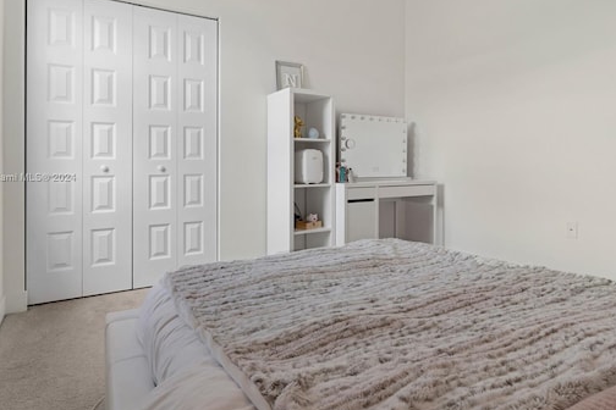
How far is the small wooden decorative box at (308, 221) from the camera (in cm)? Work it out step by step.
Edges: (293, 222), (323, 221)
True size ≈ 23.8 cm
Apparent size = √((323 - 293)² + (222 - 221)²) = 30 px
Focal length ≈ 410 px
Distance = focal length · true size / apparent size = 410 · 23.8 / 30 = 325.3 cm
